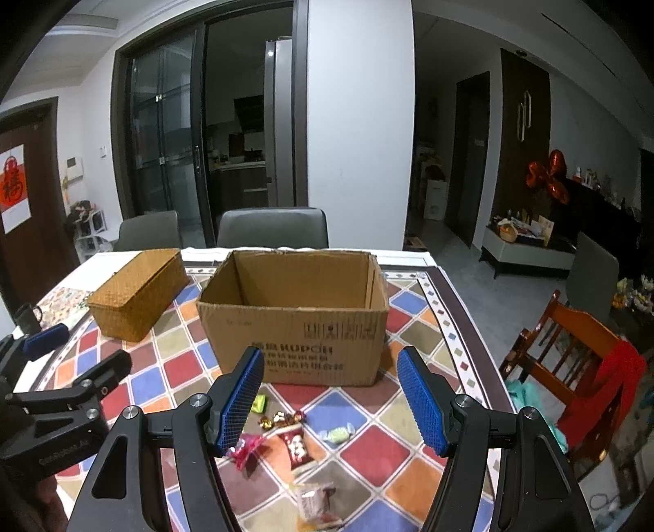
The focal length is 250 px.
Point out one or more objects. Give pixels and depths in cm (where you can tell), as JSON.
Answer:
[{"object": "pink packet", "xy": [245, 446], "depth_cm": 23.5}, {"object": "red packet", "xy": [296, 444], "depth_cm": 25.2}, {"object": "wooden chair", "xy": [572, 359]}, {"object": "closed wicker basket", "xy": [136, 294], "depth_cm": 39.1}, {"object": "green candy", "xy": [258, 404]}, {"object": "open cardboard box", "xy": [295, 327], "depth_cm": 28.0}]

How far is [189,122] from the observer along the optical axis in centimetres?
124.5

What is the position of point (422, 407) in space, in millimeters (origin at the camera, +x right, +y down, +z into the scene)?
(34, 47, 82)

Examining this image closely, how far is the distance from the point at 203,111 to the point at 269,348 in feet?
5.569

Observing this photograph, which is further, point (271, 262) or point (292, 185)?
point (292, 185)

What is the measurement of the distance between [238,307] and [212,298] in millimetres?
76

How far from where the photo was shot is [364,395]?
33.7cm

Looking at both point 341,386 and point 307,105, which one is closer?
point 341,386

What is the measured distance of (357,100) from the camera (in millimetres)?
1096

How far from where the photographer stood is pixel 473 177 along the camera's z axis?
7.908 feet

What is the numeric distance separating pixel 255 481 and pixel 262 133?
3892mm

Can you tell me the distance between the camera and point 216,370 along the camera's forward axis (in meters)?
0.364

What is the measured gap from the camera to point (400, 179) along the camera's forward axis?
132.1 cm

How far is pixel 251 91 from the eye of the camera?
103.18 inches

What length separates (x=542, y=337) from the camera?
130.4 cm

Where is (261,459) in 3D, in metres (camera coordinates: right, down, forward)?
(-0.085, 0.218, 0.246)

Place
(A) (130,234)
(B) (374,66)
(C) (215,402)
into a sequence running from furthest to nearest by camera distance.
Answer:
(B) (374,66) → (A) (130,234) → (C) (215,402)

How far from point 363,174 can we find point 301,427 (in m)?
1.323
